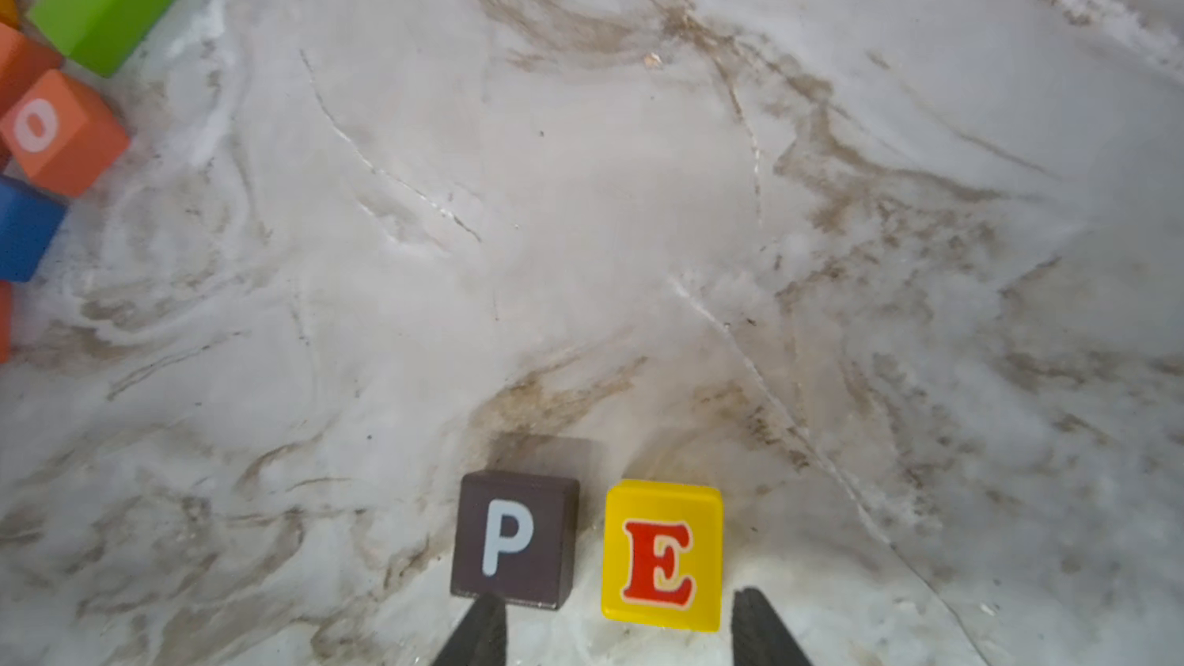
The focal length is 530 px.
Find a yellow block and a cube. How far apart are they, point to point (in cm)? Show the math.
Yellow block: at (660, 575), depth: about 12.8 cm
Cube: at (518, 512), depth: about 14.0 cm
Offset in the image plane: about 3.8 cm
Depth offset = 14.0 - 12.8 = 1.2 cm
Distance = sqrt(offset in the image plane^2 + depth offset^2) = sqrt(3.8^2 + 1.2^2) = 4.0 cm
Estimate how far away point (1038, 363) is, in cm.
13.9
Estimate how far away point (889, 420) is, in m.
0.143
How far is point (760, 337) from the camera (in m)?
0.152
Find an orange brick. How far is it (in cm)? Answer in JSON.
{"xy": [64, 133], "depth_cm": 18.5}
